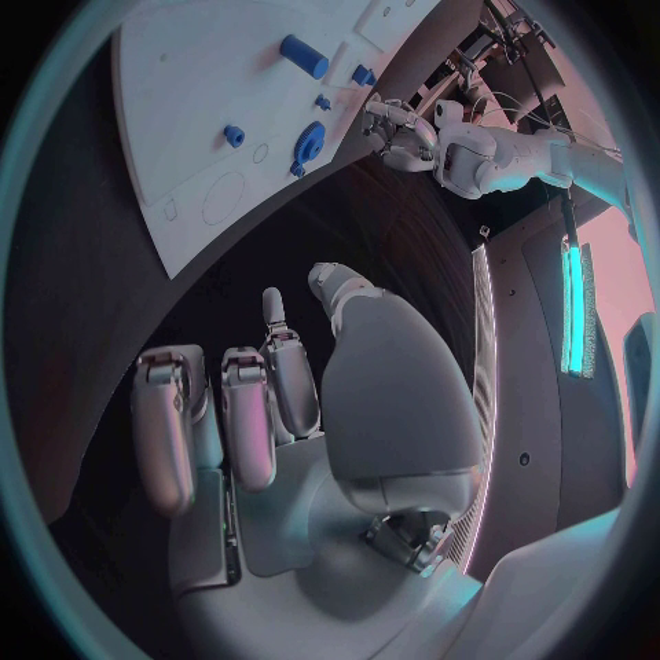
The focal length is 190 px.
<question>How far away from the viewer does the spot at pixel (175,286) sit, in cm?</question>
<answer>The camera is 21.9 cm from the spot at pixel (175,286).</answer>
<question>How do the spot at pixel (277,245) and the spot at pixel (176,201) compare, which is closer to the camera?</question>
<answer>The spot at pixel (176,201), it seems.</answer>
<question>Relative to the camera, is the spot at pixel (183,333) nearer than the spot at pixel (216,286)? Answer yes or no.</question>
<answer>Yes</answer>
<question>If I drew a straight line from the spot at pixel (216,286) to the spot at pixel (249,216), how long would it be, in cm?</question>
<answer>I get 11.8 cm.</answer>
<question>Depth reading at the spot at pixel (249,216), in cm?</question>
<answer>It's 29.9 cm away.</answer>
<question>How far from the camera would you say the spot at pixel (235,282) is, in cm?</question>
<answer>Roughly 32.0 cm from the viewpoint.</answer>
